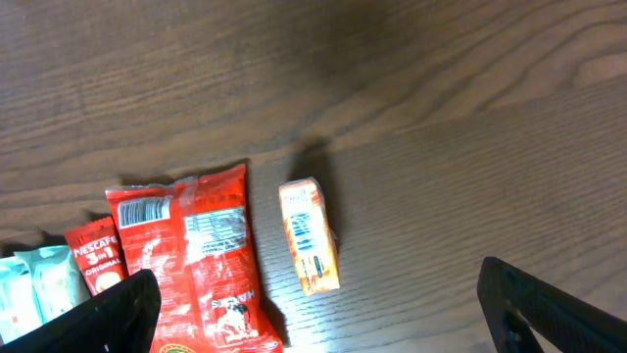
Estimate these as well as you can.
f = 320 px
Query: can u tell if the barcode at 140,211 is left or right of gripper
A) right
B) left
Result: B
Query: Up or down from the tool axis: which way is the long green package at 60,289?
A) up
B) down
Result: B
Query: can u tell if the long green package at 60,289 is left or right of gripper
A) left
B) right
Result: A
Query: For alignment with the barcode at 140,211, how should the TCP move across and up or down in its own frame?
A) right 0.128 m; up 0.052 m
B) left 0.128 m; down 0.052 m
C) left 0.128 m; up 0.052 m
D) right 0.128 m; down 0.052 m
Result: B
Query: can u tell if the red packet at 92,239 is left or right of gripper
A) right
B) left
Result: B
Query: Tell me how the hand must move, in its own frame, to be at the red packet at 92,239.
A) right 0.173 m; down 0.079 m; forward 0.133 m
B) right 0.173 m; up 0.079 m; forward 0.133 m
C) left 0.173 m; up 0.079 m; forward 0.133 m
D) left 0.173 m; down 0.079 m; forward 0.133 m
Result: D
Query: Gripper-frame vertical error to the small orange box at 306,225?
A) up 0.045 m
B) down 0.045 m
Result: B
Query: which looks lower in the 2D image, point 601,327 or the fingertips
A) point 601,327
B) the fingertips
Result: A
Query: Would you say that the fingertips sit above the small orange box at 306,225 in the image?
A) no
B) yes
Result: A
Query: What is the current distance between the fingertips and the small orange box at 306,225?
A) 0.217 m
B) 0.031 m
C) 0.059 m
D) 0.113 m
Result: D
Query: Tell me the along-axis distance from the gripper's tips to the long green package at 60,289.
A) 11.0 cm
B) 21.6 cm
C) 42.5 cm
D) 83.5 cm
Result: A
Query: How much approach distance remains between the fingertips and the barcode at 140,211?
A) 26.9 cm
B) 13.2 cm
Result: B
